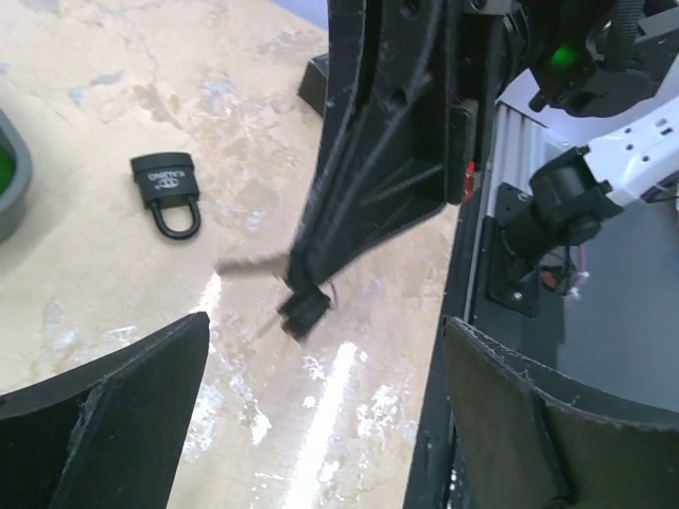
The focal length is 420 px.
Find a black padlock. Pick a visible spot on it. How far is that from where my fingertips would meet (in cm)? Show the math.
Where the fingertips would meet: at (323, 326), depth ≈ 14.8 cm
Black padlock: at (163, 175), depth ≈ 39.1 cm
Ahead = object depth - fingertip depth = 39.1 - 14.8 = 24.3 cm
Right of the fingertips ≈ -16.5 cm
Down from the fingertips ≈ -10.3 cm
Distance = √(ahead² + right² + down²) = √(24.3² + (-16.5)² + (-10.3)²) = 31.1 cm
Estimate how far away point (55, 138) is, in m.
0.399
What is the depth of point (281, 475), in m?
0.332
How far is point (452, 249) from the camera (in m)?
0.514
